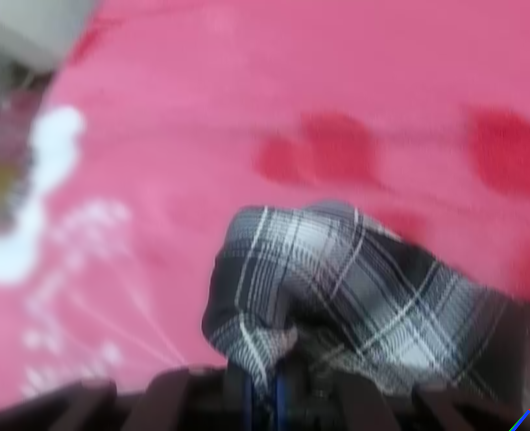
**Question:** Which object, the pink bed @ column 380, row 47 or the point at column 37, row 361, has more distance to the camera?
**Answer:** The point at column 37, row 361 is deeper.

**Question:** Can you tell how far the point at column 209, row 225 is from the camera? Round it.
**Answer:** The point at column 209, row 225 sits about 0.30 meters away.

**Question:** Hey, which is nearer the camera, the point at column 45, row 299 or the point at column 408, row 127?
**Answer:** the point at column 408, row 127

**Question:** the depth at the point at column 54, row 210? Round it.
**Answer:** 0.40 meters, roughly.

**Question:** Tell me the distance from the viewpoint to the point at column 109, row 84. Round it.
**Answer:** 0.42 meters.

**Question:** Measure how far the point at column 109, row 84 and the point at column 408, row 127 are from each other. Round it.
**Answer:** I get 0.29 meters.

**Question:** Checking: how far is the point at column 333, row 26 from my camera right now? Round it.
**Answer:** 0.30 meters, roughly.

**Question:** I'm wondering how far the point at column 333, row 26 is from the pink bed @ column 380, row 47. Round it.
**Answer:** Approximately 0.04 meters.

